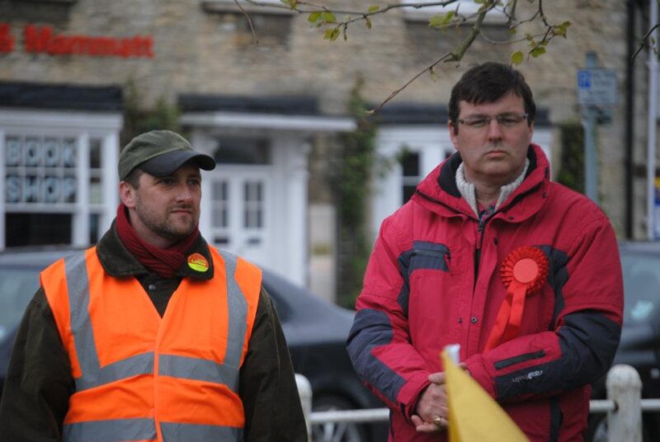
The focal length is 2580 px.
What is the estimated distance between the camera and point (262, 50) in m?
36.1

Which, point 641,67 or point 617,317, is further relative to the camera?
point 641,67

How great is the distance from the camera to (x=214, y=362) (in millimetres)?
7715

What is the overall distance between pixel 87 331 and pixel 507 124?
1.41 meters

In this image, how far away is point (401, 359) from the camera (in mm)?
7590

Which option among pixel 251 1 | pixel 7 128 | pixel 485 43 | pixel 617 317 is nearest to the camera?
pixel 617 317

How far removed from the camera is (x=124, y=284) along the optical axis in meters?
7.86

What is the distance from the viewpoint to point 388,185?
37.9 m

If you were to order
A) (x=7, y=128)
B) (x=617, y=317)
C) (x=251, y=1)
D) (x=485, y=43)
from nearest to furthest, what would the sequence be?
(x=617, y=317) → (x=251, y=1) → (x=7, y=128) → (x=485, y=43)

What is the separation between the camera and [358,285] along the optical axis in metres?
37.0

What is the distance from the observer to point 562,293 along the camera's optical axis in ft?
25.0

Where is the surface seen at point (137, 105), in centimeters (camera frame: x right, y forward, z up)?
(-256, 3434, 153)

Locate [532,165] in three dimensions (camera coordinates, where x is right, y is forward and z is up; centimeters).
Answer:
(63, 803, 17)

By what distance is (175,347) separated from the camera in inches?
302

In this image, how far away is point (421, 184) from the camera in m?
8.20

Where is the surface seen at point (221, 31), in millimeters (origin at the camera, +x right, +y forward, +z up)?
(-1490, 35469, 2601)

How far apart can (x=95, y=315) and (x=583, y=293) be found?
4.76ft

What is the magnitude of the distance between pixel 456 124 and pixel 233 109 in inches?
1075

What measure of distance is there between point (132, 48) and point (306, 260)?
4537 mm

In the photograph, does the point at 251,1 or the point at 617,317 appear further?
the point at 251,1

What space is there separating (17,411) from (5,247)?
25.6 metres

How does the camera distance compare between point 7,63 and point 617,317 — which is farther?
point 7,63

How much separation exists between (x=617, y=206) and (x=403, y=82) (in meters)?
5.00
